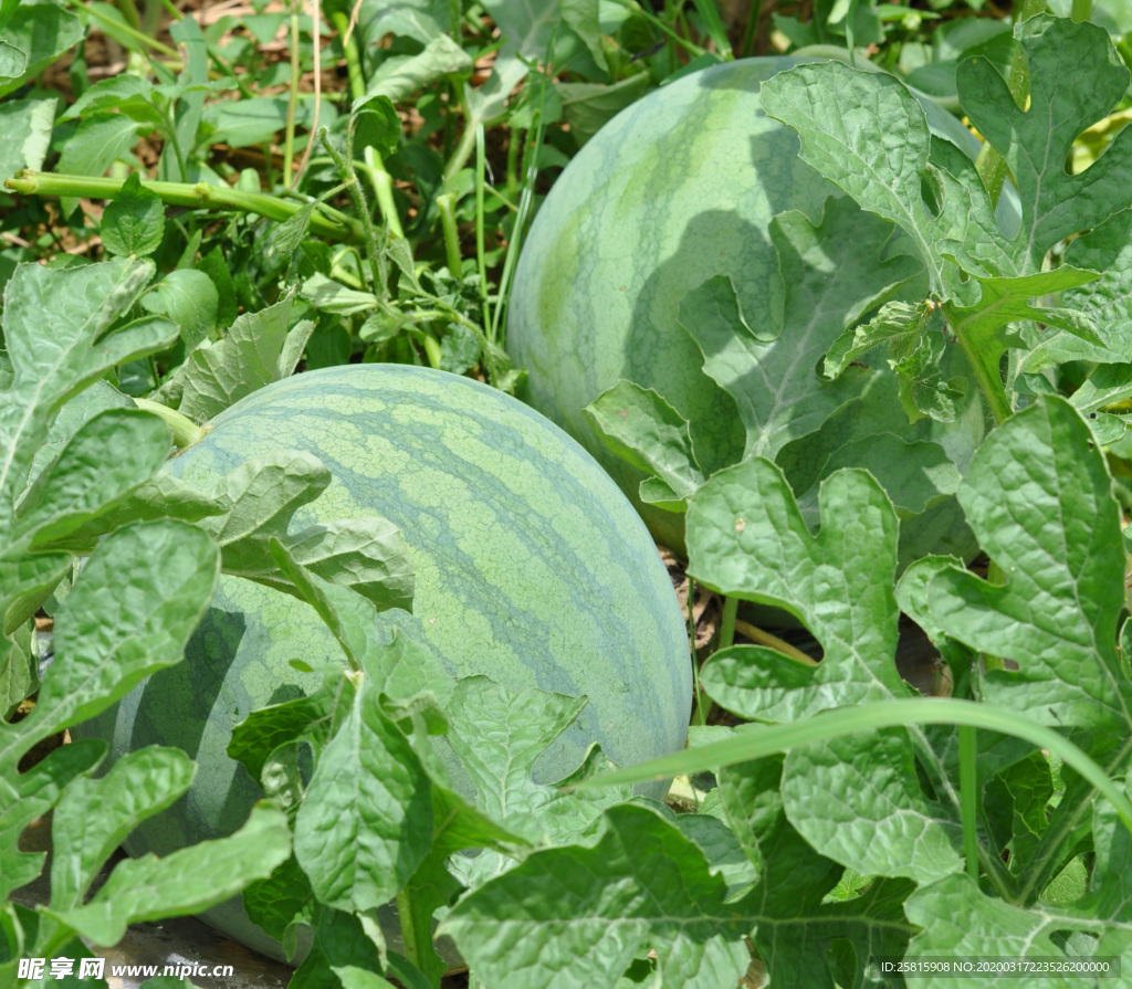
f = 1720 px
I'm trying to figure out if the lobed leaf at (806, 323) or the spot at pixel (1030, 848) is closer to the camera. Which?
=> The spot at pixel (1030, 848)
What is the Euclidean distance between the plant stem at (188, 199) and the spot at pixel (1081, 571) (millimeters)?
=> About 477 millimetres
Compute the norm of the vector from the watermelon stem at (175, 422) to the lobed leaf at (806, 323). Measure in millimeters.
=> About 271 millimetres
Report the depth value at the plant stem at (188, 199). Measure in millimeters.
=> About 836 millimetres
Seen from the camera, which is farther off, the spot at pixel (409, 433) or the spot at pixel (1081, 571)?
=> The spot at pixel (409, 433)
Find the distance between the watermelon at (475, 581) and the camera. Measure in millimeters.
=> About 656 millimetres
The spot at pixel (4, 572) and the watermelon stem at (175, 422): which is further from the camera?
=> The watermelon stem at (175, 422)
